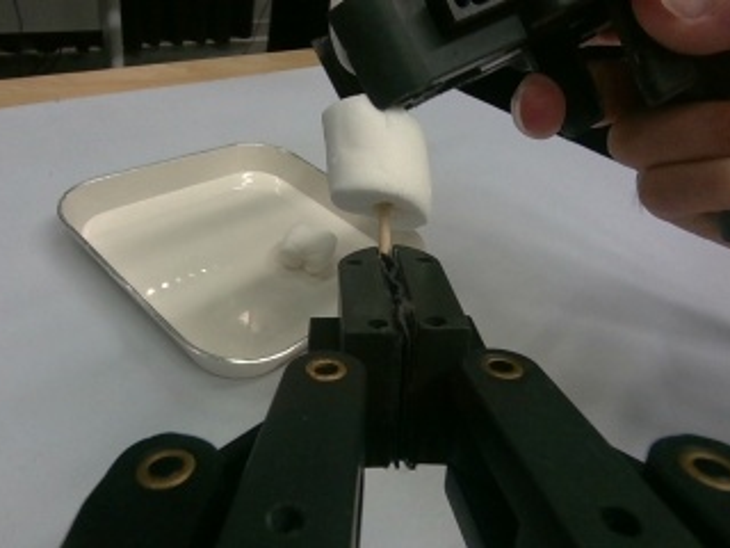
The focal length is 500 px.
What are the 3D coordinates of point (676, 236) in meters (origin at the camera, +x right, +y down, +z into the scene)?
(0.252, -0.031, 0.414)

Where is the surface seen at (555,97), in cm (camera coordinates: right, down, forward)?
(6.1, -5.7, 16.1)

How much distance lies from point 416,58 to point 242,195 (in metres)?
0.221

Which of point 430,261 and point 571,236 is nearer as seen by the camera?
point 430,261

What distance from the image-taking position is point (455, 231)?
33.3 cm

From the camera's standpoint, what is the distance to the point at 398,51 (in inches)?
3.85

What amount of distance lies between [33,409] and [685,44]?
23.2cm

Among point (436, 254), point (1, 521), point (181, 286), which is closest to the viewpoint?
point (1, 521)

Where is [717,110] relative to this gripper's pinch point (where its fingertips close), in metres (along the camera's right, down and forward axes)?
(0.095, -0.052, 0.031)

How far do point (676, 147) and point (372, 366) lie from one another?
0.129 metres

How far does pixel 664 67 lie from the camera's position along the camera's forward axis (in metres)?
0.140

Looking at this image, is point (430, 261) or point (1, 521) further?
point (1, 521)

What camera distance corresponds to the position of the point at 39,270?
21.8cm

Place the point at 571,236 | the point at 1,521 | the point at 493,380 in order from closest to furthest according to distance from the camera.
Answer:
the point at 493,380
the point at 1,521
the point at 571,236

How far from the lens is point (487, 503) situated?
0.067 metres

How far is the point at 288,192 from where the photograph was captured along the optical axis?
1.039 feet

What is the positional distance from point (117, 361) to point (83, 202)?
98 millimetres

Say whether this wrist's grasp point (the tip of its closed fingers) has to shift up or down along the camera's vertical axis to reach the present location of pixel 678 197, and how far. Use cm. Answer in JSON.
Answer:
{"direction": "up", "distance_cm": 3.0}

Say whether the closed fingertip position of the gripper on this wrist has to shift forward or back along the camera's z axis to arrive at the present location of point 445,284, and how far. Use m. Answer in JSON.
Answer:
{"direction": "back", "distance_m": 0.020}

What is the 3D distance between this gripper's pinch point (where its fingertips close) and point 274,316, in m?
0.127

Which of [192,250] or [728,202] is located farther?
[192,250]

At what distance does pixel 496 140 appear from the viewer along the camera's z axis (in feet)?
1.592

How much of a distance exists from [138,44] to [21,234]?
2.013m

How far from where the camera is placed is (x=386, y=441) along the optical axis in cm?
7.9

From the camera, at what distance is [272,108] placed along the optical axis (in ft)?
1.377

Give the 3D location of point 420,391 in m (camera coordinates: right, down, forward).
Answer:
(0.009, 0.019, 0.079)

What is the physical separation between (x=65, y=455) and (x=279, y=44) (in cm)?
139.9
